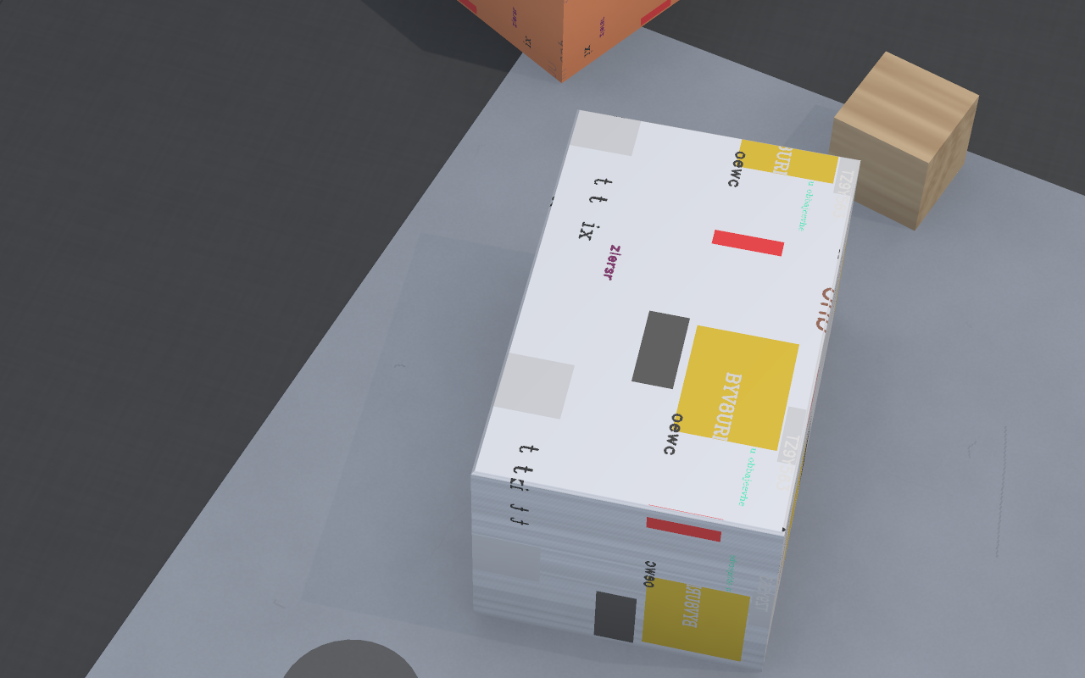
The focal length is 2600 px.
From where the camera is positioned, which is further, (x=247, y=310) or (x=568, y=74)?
(x=568, y=74)

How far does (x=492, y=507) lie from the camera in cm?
63.9

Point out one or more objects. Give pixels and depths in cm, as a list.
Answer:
- box (661, 390): 64.4 cm

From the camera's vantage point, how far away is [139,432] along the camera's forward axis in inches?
28.23

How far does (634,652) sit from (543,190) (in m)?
0.16

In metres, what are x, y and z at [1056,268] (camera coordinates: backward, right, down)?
(-0.754, 0.149, -0.021)

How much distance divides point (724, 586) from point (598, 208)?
106 mm

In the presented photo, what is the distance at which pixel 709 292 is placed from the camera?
2.172ft

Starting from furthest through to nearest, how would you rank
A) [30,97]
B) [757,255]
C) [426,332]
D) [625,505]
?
[30,97] > [426,332] > [757,255] > [625,505]

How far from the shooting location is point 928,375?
731 millimetres

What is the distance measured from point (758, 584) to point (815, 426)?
9.1 centimetres

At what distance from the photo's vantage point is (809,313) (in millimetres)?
658

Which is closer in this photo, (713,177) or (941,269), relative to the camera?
(713,177)

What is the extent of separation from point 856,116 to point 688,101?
0.209 feet

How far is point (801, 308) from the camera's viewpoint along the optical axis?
65.9 centimetres

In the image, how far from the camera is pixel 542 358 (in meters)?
0.65

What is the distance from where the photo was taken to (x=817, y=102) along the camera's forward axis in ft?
2.59

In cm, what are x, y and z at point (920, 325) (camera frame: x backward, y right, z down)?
(-74.2, 10.8, -0.4)
